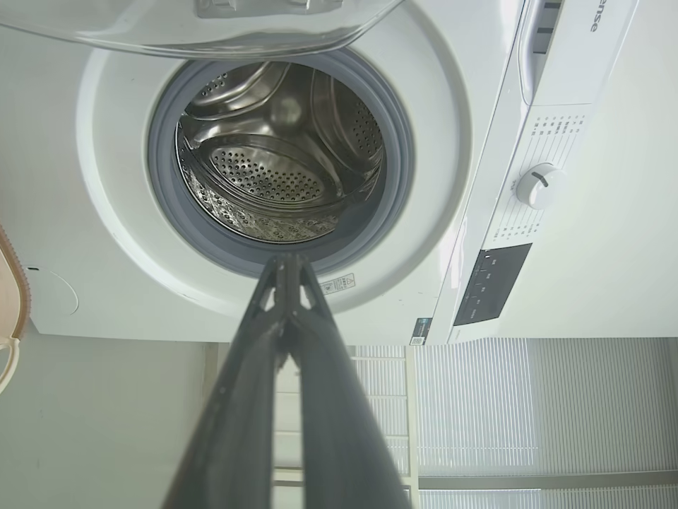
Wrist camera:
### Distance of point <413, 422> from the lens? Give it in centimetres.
191.0 centimetres.

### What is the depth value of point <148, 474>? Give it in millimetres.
1101 millimetres.

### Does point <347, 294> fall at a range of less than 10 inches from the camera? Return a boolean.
False

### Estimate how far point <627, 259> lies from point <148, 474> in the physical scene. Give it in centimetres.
141.8 centimetres.

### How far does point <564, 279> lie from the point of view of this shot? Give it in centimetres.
63.7 centimetres.

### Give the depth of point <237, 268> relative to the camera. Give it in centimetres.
53.5 centimetres.

